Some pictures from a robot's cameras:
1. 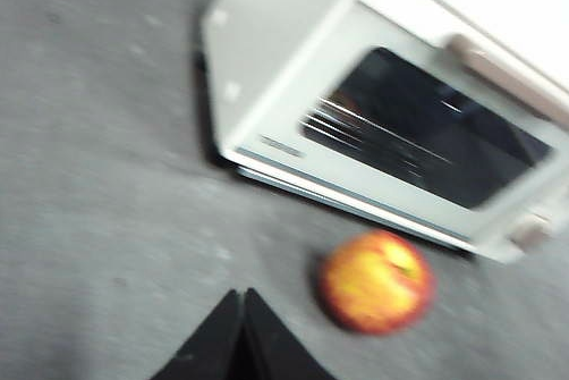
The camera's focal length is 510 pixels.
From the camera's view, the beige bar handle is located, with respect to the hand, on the right.
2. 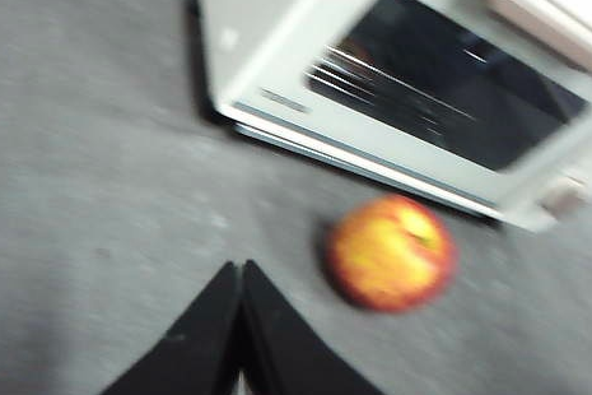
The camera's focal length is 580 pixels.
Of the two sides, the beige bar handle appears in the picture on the right.
